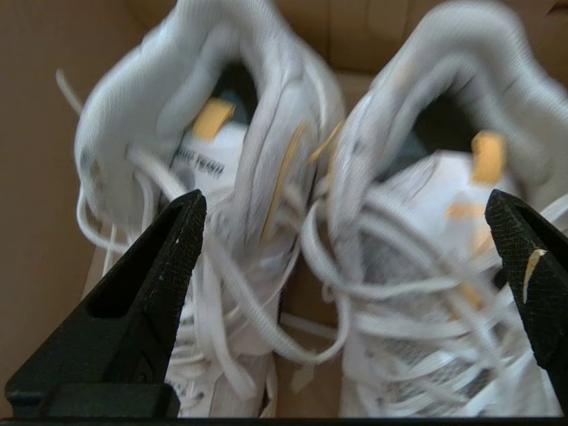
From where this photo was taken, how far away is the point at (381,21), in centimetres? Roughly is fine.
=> approximately 26 centimetres
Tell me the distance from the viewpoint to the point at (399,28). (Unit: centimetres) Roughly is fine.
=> approximately 26 centimetres
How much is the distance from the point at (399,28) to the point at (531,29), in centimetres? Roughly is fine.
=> approximately 9 centimetres
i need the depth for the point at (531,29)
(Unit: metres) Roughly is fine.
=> approximately 0.24 metres
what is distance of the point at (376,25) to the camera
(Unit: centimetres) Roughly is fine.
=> approximately 26 centimetres
